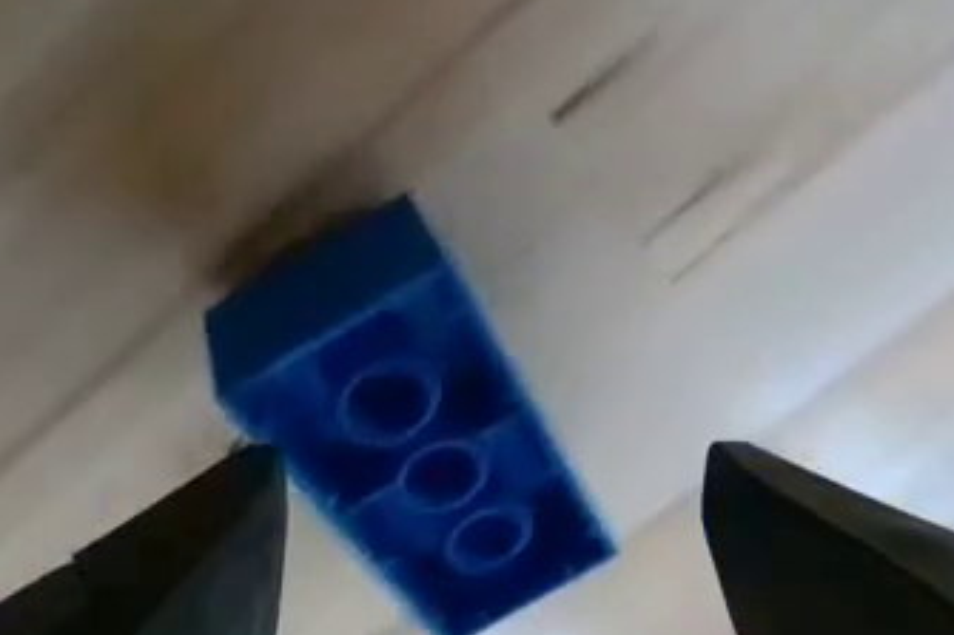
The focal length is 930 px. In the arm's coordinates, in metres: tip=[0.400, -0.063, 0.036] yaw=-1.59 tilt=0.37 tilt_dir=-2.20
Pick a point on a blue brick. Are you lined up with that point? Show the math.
Blue brick: at (408, 420)
Where the gripper would land: (469, 410)
Offset right in the picture ≈ -0.008 m
Offset up in the picture ≈ 0.000 m
Picture right, in the arm's axes = (cos(yaw), sin(yaw)) = (cos(-1.59), sin(-1.59)) = (-0.019, -1.000)
Picture up, in the arm's axes = (-sin(yaw), cos(yaw)) = (1.000, -0.019)
Move = offset right · picture right + offset up · picture up = -0.008 · (-0.019, -1.000) + 0.000 · (1.000, -0.019) = (0.000, 0.008) m
Goal = tip + move = (0.400, -0.063) + (0.000, 0.008) = (0.400, -0.055) m
Distance to move = √(0.000² + 0.008²) = 0.008 m
Lined up (within 0.02 m)? 0.008 < 0.02, so yes
